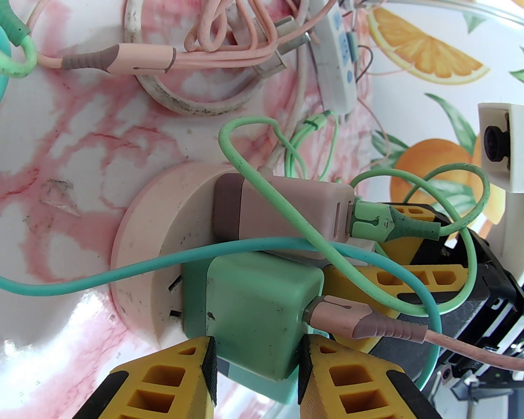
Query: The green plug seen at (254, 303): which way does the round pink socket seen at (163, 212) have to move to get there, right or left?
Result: right
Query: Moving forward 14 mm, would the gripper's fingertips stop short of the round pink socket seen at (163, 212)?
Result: yes
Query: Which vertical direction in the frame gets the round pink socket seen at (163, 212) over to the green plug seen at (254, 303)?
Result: down
